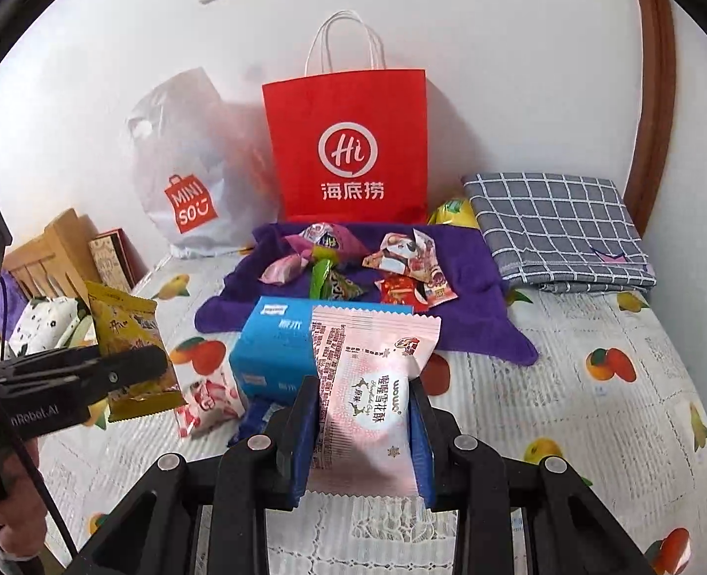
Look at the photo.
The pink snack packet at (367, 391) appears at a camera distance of 10 cm.
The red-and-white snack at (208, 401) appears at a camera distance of 25 cm.
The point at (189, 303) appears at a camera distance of 41 cm.
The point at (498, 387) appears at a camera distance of 26 cm.
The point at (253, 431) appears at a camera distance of 22 cm.
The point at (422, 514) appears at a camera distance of 17 cm.
